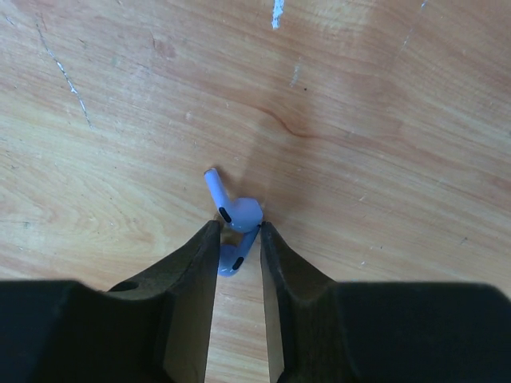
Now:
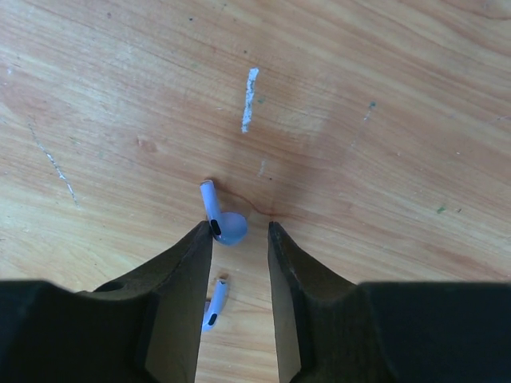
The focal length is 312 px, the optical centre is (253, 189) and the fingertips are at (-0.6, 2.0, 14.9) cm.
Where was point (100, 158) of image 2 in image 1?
[113, 66]
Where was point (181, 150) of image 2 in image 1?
[203, 54]
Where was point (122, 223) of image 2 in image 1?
[138, 147]
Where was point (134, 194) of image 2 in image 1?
[150, 110]
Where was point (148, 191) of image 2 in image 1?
[166, 106]
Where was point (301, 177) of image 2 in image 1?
[341, 86]
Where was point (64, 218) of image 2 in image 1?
[77, 141]
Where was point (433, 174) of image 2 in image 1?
[508, 80]
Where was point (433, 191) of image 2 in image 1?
[506, 104]
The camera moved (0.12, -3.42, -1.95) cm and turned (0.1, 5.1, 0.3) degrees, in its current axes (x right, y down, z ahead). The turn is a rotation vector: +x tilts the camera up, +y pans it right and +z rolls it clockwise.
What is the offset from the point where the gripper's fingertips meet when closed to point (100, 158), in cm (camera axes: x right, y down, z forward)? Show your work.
Same point in image 1: (113, 66)
Lens distortion: small
With the camera's turn undone = (113, 66) rotated by (-0.1, -5.1, -0.3) degrees = (78, 62)
Parallax in y = 62 - 158 = -96 px
Pixels from centre = 62 - 189 = -127 px
Depth = (focal length * move down - pixels from centre * move ahead) / parallax = (312 * (-3.42) - (-127) * (-1.95)) / (-96) = (-1067.04 - 247.65) / (-96) = -1314.69 / (-96) = 13.7 cm
Right of the camera = (x - centre x) * depth / focal length = (100 - 253) * 13.7 / 312 = -6.7 cm
Down from the camera = (y - centre y) * depth / focal length = (158 - 189) * 13.7 / 312 = -1.4 cm
From the fingertips = (right, down, depth) - fingertips = (-6.7, -1.4, 13.7) - (-0.6, 2.0, 14.9) = (-6.1, -3.4, -1.2) cm
Would closing now pinch that exact spot? no
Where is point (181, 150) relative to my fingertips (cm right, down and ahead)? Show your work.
Same point in image 1: (203, 54)
Lens distortion: small
With the camera's turn undone = (203, 54) rotated by (-0.1, -5.1, -0.3) degrees = (173, 52)
Parallax in y = 52 - 150 = -98 px
Pixels from centre = 52 - 189 = -137 px
Depth = (focal length * move down - pixels from centre * move ahead) / parallax = (312 * (-3.42) - (-137) * (-1.95)) / (-98) = (-1067.04 - 267.15) / (-98) = -1334.19 / (-98) = 13.6 cm
Right of the camera = (x - centre x) * depth / focal length = (181 - 253) * 13.6 / 312 = -3.1 cm
Down from the camera = (y - centre y) * depth / focal length = (150 - 189) * 13.6 / 312 = -1.7 cm
From the fingertips = (right, down, depth) - fingertips = (-3.1, -1.7, 13.6) - (-0.6, 2.0, 14.9) = (-2.5, -3.7, -1.3) cm
Would closing now pinch that exact spot? no
